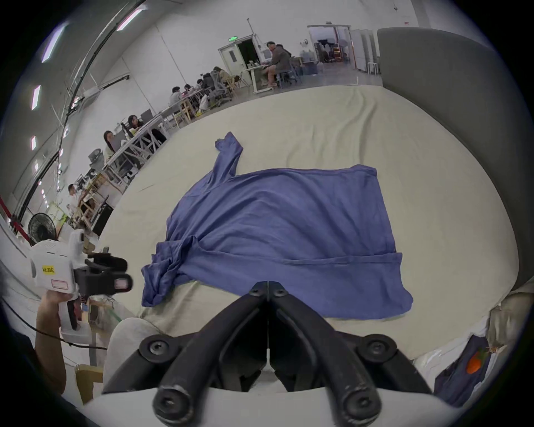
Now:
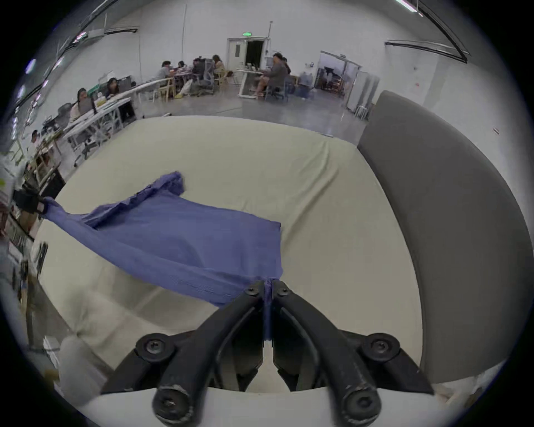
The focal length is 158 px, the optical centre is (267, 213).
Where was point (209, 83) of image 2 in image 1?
[223, 91]
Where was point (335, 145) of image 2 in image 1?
[364, 88]
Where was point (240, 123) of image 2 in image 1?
[273, 97]
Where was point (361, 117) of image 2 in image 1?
[375, 73]
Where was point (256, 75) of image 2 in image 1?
[261, 69]
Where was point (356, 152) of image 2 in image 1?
[384, 89]
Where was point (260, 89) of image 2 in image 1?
[272, 80]
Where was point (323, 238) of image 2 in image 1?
[392, 139]
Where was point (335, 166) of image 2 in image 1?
[372, 99]
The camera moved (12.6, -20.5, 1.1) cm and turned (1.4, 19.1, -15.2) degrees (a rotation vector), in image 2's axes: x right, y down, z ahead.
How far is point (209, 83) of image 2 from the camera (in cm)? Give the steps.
Match in image 1: (223, 91)
Lens distortion: too large to triangulate
Depth by eye ≈ 310.8 cm
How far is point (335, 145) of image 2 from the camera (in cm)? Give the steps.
Match in image 1: (364, 88)
Lens distortion: too large to triangulate
Depth by eye ≈ 93.5 cm
